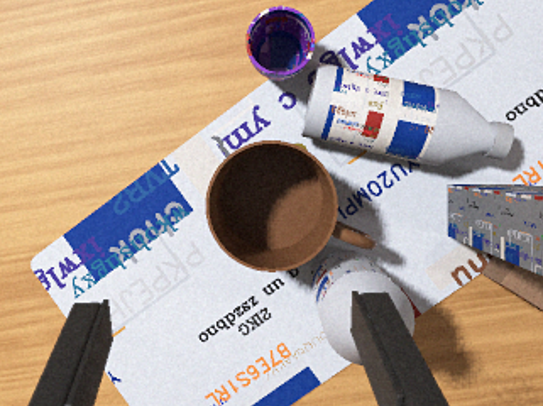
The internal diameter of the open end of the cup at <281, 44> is 4.9 centimeters.
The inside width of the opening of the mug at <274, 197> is 9.2 centimeters.
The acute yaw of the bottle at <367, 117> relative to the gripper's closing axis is 15°.
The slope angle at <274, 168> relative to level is 0°.
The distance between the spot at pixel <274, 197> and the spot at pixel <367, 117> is 11.2 centimeters.
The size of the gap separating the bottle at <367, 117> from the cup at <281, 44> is 0.9 centimeters.
